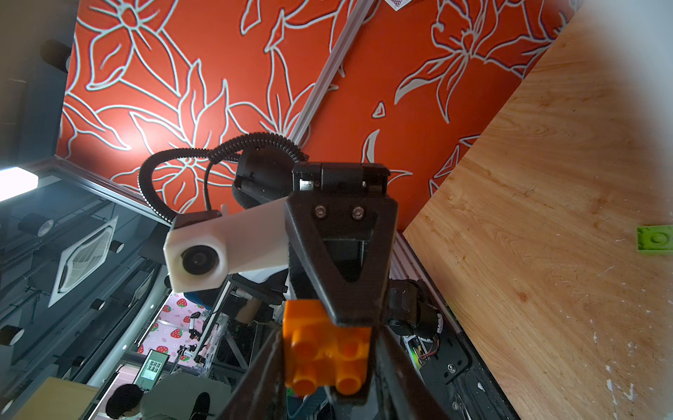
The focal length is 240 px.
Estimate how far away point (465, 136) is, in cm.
69.1
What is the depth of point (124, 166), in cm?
62.2
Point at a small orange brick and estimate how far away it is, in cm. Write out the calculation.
Location: (326, 350)
Edges: (284, 347), (369, 347)
Apparent span = 369 - 284 = 85 px
True span ≈ 3.1 cm
Depth = focal length · true span / apparent span = 240 · 3.1 / 85 = 8.8 cm
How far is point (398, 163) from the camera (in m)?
0.703
